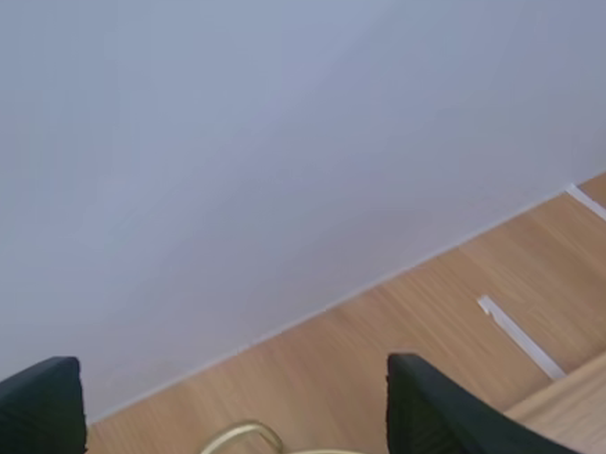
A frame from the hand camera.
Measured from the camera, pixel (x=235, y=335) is 16.2 in away.
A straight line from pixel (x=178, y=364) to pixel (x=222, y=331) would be 1.7 in long.
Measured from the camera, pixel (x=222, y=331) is 15.6 in away.
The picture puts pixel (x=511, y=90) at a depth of 14.8 in.
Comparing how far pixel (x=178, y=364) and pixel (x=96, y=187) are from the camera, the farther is pixel (x=178, y=364).
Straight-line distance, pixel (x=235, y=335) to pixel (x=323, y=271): 3.3 in.
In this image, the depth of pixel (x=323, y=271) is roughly 16.3 in.
